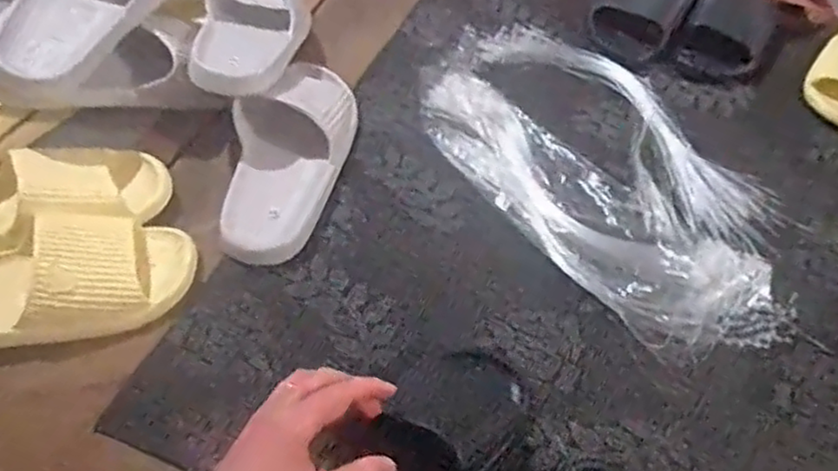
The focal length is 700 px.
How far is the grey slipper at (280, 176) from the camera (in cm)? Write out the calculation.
Opposite edges: (301, 63), (277, 265)
Real size parallel to the image plane ~ 20.8 cm
Size in pixels = sqrt((301 - 277)**2 + (265 - 63)**2) = 203 px
Depth = focal length * real size / size in pixels = 700 * 20.8 / 203 = 71.7 cm
